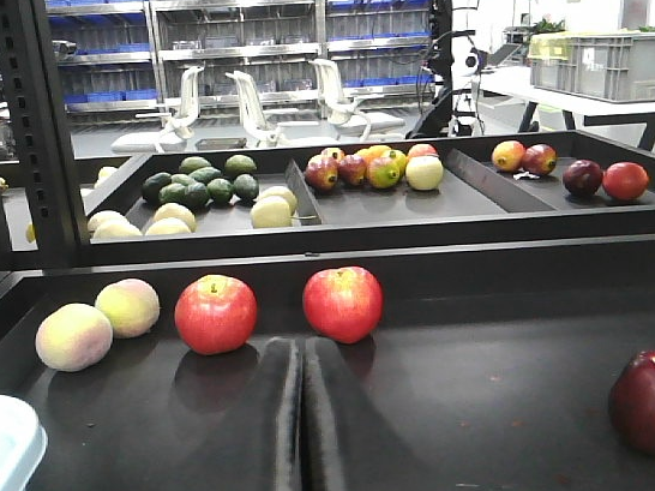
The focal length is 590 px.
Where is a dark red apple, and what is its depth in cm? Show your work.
Position in the image: (650, 405)
Edges: (647, 351), (647, 454)
Span in pixels = 454 − 351 = 103 px
True span ≈ 8.5 cm
Depth = focal length × true span / span in pixels = 590 × 8.5 / 103 = 48.7 cm
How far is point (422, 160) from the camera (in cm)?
134.5
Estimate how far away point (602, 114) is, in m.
1.915
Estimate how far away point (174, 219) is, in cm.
99.2
